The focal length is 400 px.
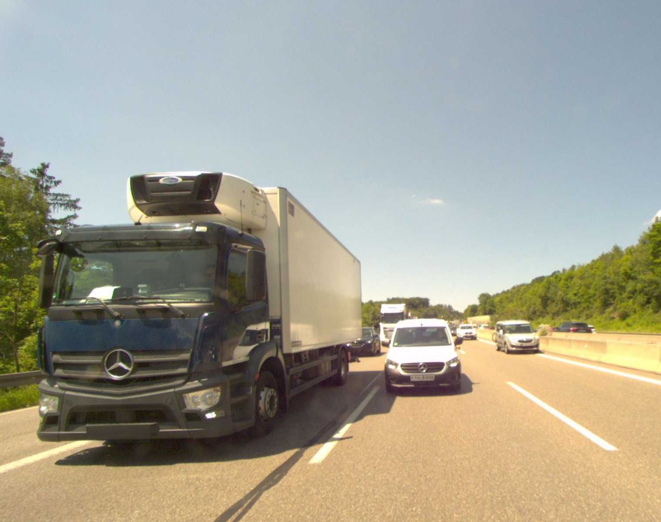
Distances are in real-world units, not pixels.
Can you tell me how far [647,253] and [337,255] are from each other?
219 feet

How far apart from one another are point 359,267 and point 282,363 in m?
7.77

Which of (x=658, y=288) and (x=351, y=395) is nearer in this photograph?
(x=351, y=395)

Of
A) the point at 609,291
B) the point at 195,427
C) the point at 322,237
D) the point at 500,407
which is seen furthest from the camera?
the point at 609,291

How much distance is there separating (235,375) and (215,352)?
44 centimetres

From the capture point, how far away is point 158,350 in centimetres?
500

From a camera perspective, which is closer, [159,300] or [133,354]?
[133,354]

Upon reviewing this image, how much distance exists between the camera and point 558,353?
1726 cm

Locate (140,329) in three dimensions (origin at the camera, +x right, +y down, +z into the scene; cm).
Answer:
(-210, 83, 507)

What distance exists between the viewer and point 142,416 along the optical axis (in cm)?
487

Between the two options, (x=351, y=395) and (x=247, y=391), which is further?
(x=351, y=395)

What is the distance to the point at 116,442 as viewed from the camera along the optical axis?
15.8 ft

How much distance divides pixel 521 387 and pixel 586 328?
1918 centimetres

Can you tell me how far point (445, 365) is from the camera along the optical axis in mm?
8865

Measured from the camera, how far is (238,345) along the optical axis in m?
5.51

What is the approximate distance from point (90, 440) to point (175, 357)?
138 cm

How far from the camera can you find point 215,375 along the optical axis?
504cm

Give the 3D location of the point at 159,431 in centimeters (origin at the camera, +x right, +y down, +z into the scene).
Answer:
(-198, 205, 500)

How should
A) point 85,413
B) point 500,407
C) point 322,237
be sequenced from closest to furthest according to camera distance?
point 85,413
point 500,407
point 322,237

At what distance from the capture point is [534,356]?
17.9 meters

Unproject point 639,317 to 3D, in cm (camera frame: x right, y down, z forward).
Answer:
(4872, 828, 5384)

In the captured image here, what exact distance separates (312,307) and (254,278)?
3018mm

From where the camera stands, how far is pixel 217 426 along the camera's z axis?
195 inches
